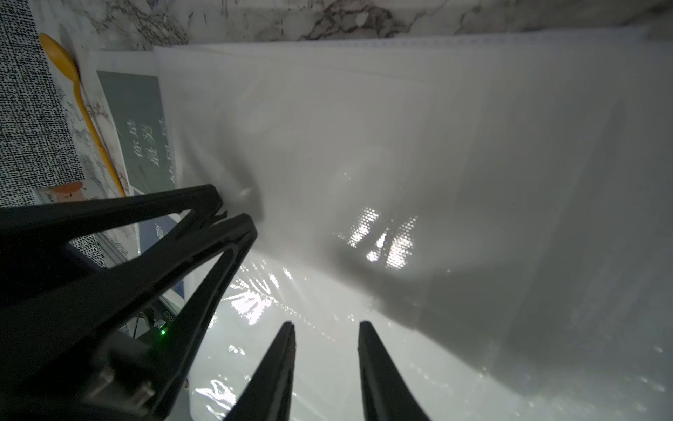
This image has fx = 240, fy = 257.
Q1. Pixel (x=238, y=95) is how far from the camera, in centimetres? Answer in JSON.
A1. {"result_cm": 12.1}

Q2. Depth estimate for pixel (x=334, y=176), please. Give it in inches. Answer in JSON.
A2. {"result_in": 4.1}

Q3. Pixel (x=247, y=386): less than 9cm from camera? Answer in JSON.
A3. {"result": true}

